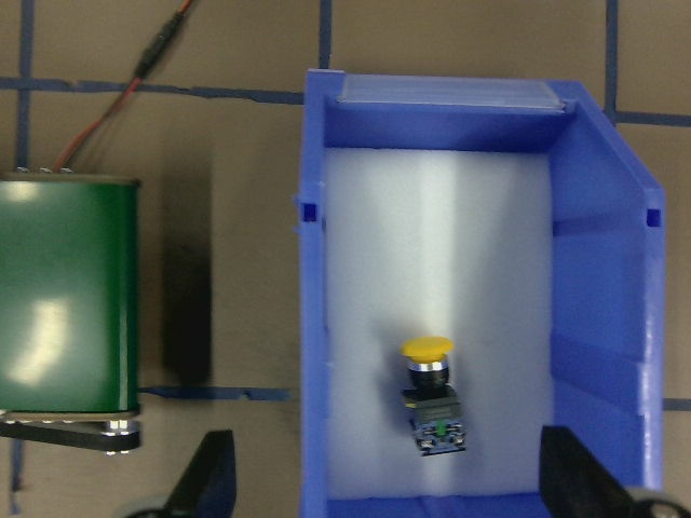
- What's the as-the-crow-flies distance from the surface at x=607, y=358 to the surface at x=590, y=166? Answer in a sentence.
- Measured in 3D, the distance from the surface at x=607, y=358 to the surface at x=590, y=166 is 136 millimetres.
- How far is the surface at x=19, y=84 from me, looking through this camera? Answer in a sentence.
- The surface at x=19, y=84 is at a depth of 416 millimetres.
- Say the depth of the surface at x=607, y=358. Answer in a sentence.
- The camera sees the surface at x=607, y=358 at a depth of 344 millimetres.
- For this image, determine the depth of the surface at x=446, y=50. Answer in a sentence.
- In this image, the depth of the surface at x=446, y=50 is roughly 427 millimetres.
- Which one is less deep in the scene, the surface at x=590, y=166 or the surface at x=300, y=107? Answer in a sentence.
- Of the surface at x=590, y=166 and the surface at x=300, y=107, the one in front from the camera's view is the surface at x=590, y=166.
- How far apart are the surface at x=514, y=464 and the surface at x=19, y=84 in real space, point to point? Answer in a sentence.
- Taking depth into account, the surface at x=514, y=464 and the surface at x=19, y=84 are 512 millimetres apart.
